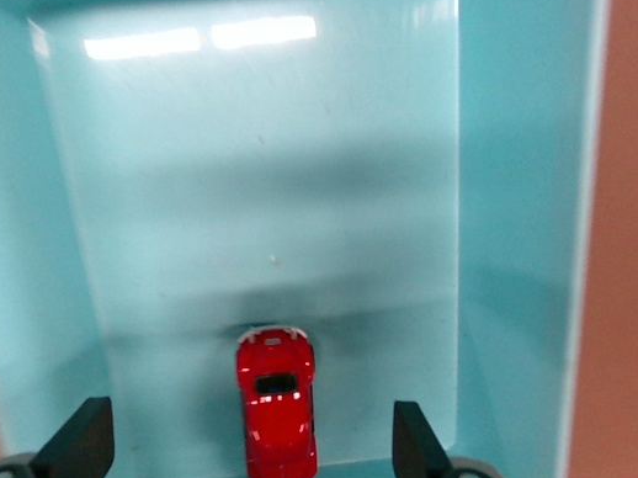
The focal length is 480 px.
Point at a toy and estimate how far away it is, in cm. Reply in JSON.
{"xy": [276, 361], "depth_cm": 26.0}
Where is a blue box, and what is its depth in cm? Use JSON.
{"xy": [171, 148], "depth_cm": 25.9}
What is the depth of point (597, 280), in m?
0.297
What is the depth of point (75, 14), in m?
0.237
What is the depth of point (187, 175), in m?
0.263
